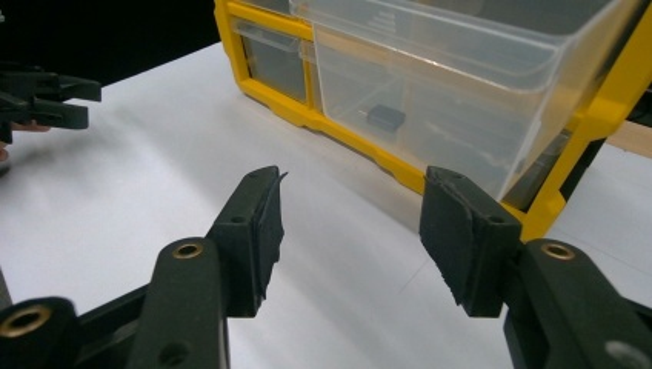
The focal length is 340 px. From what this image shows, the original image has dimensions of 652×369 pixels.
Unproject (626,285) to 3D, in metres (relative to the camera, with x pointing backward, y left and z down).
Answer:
(-0.242, -0.220, 0.074)

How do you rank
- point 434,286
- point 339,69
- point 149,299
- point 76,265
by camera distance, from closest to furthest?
point 149,299
point 339,69
point 434,286
point 76,265

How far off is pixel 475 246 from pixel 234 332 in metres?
0.207

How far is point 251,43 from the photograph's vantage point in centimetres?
39.9

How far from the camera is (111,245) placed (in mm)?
293

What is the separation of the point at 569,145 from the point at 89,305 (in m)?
0.352

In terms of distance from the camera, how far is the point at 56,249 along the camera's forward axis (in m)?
0.293

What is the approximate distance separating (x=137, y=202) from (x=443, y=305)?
0.962 ft

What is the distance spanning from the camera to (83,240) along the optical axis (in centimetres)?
29.9

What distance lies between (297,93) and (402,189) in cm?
16.5

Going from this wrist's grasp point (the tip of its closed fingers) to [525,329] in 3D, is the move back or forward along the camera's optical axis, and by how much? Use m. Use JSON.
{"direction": "back", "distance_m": 0.044}

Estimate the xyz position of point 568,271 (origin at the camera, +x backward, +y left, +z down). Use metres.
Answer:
(-0.063, -0.046, 0.016)

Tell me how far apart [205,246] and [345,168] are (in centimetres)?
28.2

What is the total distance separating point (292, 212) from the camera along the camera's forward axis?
309 mm

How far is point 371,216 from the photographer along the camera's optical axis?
0.301 meters

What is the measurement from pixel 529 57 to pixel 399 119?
71mm

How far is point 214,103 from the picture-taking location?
0.450 metres

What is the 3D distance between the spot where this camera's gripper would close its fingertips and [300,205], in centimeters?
20.6

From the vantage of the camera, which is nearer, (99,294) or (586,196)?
(99,294)

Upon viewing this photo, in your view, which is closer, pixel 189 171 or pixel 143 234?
pixel 143 234

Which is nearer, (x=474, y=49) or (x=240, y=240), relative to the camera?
(x=240, y=240)

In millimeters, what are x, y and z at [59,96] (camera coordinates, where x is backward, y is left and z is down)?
(-372, 299, -99)

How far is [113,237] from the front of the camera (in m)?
0.300

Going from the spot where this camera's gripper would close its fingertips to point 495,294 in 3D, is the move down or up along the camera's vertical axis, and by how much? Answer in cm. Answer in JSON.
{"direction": "down", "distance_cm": 2.0}

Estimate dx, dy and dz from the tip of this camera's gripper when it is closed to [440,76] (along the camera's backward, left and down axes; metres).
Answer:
(-0.020, -0.037, -0.050)

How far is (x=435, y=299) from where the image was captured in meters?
0.244

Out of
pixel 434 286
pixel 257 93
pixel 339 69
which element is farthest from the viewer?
pixel 257 93
